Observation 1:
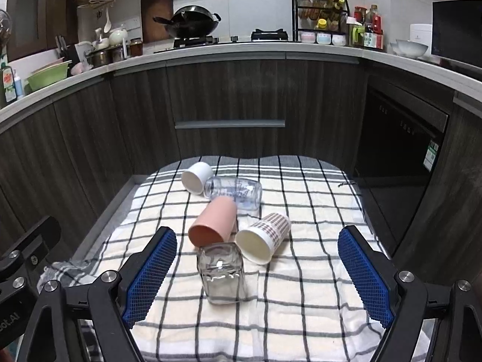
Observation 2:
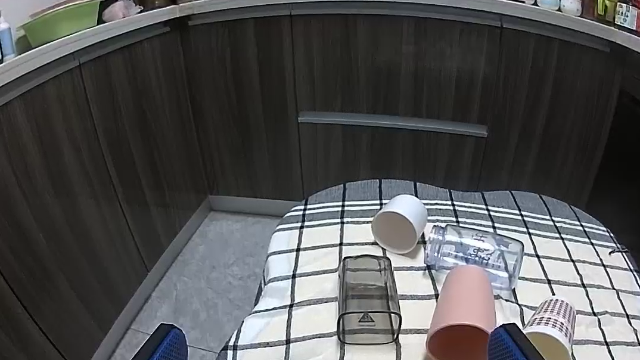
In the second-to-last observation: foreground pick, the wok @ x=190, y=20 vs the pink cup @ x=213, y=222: the pink cup
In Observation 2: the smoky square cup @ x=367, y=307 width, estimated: 0.076 m
